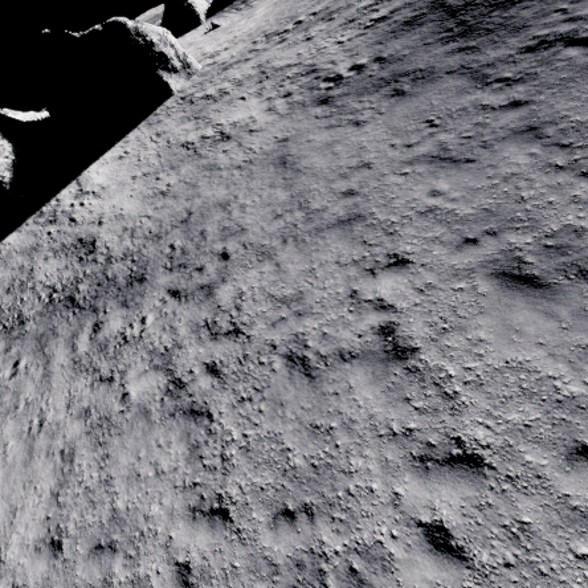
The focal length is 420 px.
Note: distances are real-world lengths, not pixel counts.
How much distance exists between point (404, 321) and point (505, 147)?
4.58m

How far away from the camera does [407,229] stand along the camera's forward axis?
31.0ft

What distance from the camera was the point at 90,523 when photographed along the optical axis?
8.46m

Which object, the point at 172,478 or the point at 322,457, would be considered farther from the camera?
the point at 172,478

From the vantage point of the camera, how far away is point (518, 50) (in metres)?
11.3

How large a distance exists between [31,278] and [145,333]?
1056 centimetres

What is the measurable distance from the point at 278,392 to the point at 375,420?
83.3 inches

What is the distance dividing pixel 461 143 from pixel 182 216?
10001mm

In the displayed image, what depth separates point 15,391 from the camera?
13343 millimetres

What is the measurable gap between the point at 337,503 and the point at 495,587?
7.07 feet

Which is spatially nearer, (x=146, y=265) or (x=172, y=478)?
(x=172, y=478)

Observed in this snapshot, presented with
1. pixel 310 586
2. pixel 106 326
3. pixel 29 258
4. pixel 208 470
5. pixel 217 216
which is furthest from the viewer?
pixel 29 258

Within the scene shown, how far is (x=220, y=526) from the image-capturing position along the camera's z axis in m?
7.13

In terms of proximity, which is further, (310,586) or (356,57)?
(356,57)

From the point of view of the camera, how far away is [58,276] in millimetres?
17864

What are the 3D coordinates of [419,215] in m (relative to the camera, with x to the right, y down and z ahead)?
(2.68, -1.74, 9.54)

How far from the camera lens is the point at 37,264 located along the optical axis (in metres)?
19.6

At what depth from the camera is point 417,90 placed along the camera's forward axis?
504 inches

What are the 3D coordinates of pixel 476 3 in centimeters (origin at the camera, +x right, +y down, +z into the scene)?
(581, -942, 1417)

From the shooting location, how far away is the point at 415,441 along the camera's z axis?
649 cm

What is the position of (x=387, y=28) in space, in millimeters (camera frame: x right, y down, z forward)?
(3596, -10493, 16944)

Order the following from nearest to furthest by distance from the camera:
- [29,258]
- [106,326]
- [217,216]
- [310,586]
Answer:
1. [310,586]
2. [106,326]
3. [217,216]
4. [29,258]

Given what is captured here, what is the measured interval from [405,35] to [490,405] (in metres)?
14.4
